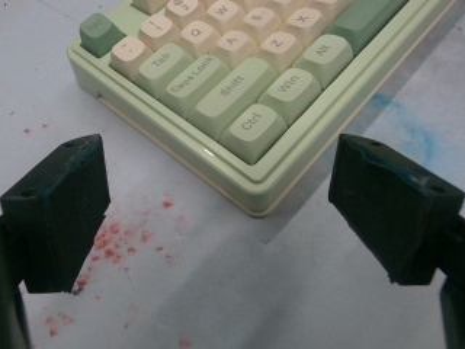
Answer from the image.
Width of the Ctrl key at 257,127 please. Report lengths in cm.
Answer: Maybe 2.2 centimetres.
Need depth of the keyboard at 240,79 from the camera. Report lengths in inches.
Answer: Somewhere near 5.3 inches.
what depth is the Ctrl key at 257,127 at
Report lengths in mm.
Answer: That's 121 millimetres.
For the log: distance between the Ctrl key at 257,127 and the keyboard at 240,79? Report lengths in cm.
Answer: I'd say 2.6 centimetres.
